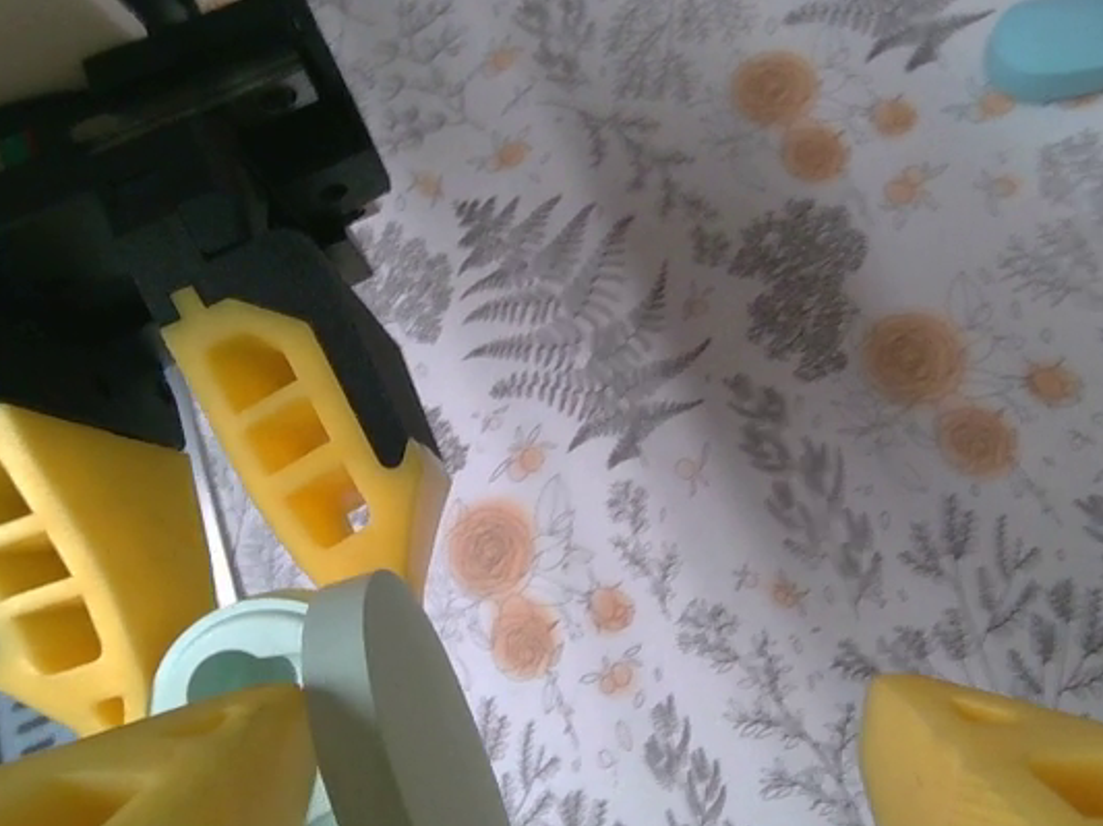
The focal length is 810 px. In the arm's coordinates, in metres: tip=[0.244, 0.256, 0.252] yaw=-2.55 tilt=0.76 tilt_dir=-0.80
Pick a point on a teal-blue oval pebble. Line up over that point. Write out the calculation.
Teal-blue oval pebble: at (1062, 46)
Going straight down, the gripper lands at: (686, 682)
Gap right in the picture ≈ 0.173 m
Gap up in the picture ≈ 0.250 m
Picture right, in the arm's axes = (cos(yaw), sin(yaw)) = (cos(-2.55), sin(-2.55)) = (-0.830, -0.558)
Picture up, in the arm's axes = (-sin(yaw), cos(yaw)) = (0.558, -0.830)
Move = gap right × picture right + gap up × picture up = 0.173 × (-0.830, -0.558) + 0.250 × (0.558, -0.830) = (-0.004, -0.304) m
Goal = tip + move = (0.244, 0.256) + (-0.004, -0.304) = (0.240, -0.048) m
Length of the move = √((-0.004)² + (-0.304)²) = 0.304 m
Lined up before moving (within 0.02 m)? 0.304 ≥ 0.02, so no
